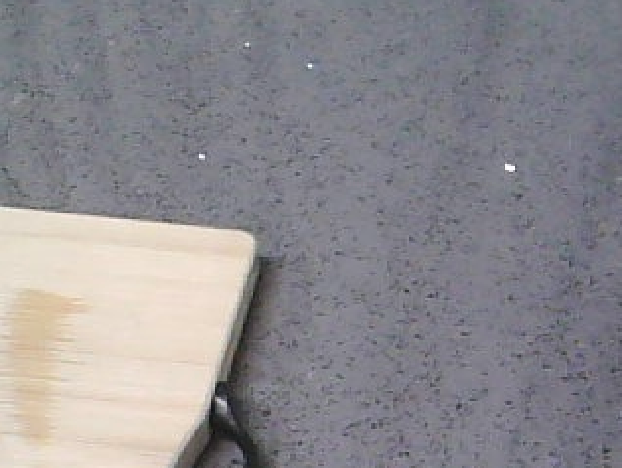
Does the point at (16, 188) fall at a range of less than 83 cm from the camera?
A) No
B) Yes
B) Yes
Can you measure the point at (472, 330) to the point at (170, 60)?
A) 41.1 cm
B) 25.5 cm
B) 25.5 cm
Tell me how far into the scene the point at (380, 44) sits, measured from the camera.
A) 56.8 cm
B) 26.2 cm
A) 56.8 cm
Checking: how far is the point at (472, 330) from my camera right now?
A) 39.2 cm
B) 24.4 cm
A) 39.2 cm
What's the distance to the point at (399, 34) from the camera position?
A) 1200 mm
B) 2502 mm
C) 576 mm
C) 576 mm
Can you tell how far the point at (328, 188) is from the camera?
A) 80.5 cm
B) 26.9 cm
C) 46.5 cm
C) 46.5 cm
